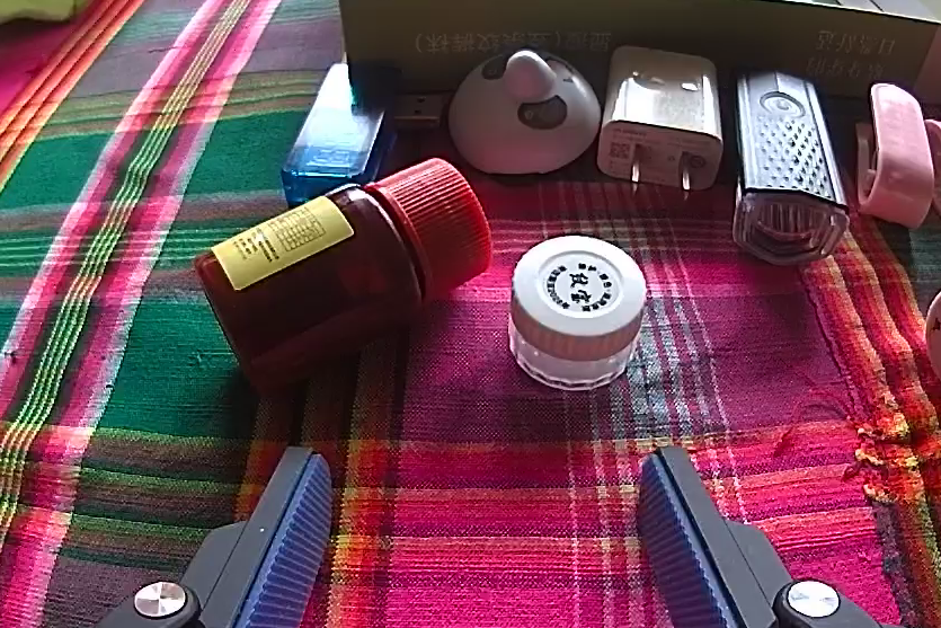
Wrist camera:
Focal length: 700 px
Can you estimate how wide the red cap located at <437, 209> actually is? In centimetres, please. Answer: About 1.6 centimetres.
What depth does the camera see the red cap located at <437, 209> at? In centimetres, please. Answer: Its depth is about 13.5 centimetres.
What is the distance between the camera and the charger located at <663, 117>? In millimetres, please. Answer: Its depth is about 172 millimetres.
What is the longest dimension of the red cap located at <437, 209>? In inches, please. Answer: 1.0 inches end to end.
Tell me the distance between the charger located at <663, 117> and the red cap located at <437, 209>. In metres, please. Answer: Estimated: 0.073 metres.
